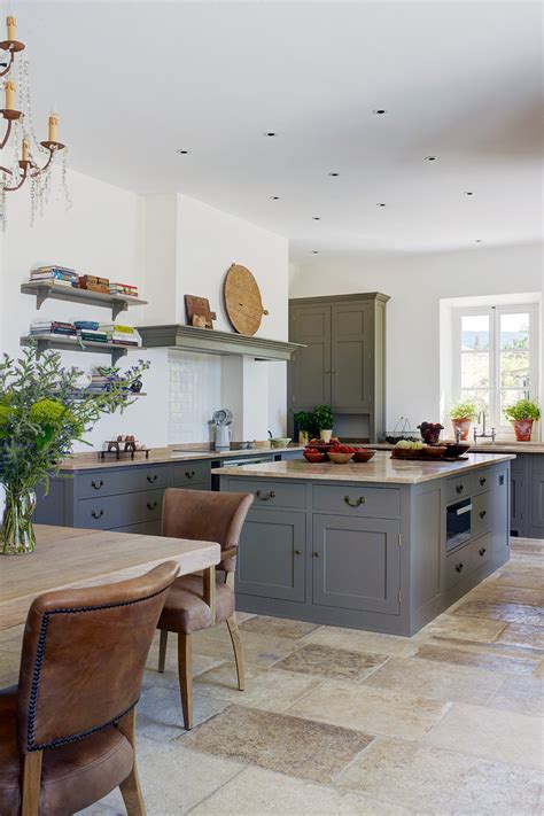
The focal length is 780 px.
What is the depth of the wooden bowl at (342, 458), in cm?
481.6
